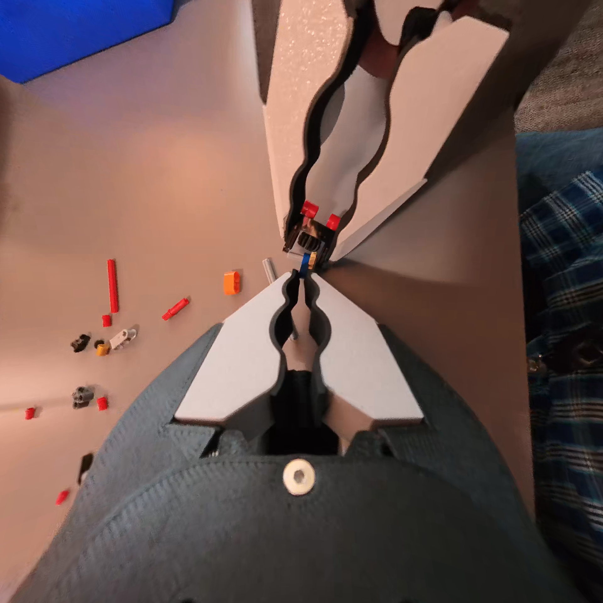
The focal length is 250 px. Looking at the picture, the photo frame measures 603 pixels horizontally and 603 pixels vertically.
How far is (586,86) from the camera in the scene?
732 millimetres

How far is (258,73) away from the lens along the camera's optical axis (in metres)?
0.096

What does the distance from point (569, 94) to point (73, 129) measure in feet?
3.981

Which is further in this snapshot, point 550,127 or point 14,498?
point 550,127

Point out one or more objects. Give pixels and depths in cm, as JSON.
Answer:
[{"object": "long red axle", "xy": [112, 285], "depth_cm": 21.2}, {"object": "grey connector", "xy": [82, 396], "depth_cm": 20.7}, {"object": "orange brick", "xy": [231, 282], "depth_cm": 16.7}, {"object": "short red pin", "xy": [175, 308], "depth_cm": 18.4}, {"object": "plaid sleeve", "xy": [564, 293], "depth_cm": 13.9}, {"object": "grey axle", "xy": [269, 270], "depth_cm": 16.2}]

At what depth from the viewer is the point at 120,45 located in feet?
0.834

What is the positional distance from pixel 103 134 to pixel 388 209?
297 millimetres

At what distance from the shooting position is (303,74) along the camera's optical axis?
91 millimetres

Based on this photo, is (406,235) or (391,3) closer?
(391,3)

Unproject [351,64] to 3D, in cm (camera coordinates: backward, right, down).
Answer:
(-9.3, 1.8, -8.7)

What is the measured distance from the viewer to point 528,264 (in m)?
0.204

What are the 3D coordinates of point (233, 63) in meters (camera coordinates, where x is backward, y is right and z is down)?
(-0.198, -0.053, -0.186)

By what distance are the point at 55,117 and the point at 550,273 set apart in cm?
51.1

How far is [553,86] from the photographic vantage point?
0.761 meters

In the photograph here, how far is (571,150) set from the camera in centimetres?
20.6

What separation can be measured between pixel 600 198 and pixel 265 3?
245mm

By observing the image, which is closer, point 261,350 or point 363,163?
point 261,350

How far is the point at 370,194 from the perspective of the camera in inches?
4.26
